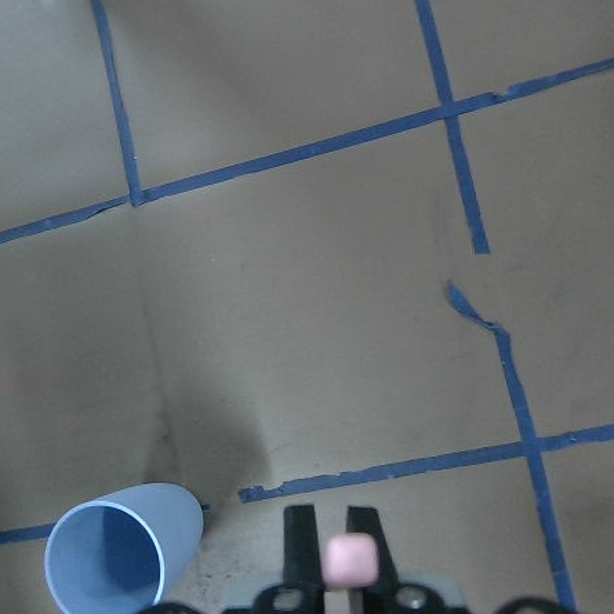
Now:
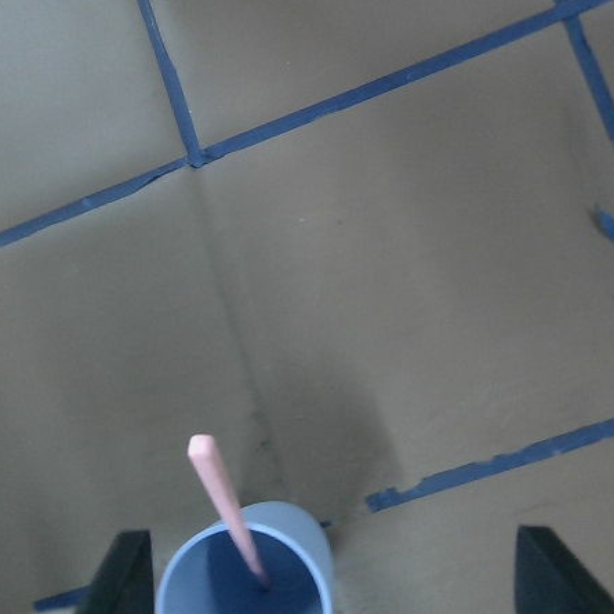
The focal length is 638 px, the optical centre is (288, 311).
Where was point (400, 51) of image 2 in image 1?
[312, 125]
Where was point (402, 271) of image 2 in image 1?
[289, 312]
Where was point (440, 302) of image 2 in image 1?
[316, 342]
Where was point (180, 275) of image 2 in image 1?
[114, 293]
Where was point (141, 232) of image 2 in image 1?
[87, 254]
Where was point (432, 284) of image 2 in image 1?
[312, 327]
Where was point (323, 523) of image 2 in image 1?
[203, 506]
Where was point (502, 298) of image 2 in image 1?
[366, 345]
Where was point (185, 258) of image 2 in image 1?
[120, 280]
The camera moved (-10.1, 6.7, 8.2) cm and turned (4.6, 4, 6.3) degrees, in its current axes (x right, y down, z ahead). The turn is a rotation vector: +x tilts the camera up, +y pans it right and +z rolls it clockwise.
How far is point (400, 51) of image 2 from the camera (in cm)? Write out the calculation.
In image 1: (312, 125)
Lens distortion: small
Without the rotation = (312, 125) rotated by (-4.6, -4, -6.3) degrees = (250, 180)
Shift in x = 250 - 400 = -150 px
Pixels from centre = 250 - 288 = -38 px
Depth = (focal length × move right - pixels from centre × move ahead) / shift = (638 × (-10.1) - (-38) × 8.2) / (-150) = (-6443.8 - (-311.6)) / (-150) = -6132.2 / (-150) = 40.9 cm
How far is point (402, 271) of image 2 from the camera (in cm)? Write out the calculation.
In image 1: (289, 312)
Lens distortion: small
Without the rotation = (289, 312) rotated by (-4.6, -4, -6.3) degrees = (247, 366)
Shift in x = 247 - 402 = -155 px
Pixels from centre = 247 - 288 = -41 px
Depth = (focal length × move right - pixels from centre × move ahead) / shift = (638 × (-10.1) - (-41) × 8.2) / (-155) = (-6443.8 - (-336.2)) / (-155) = -6107.6 / (-155) = 39.4 cm
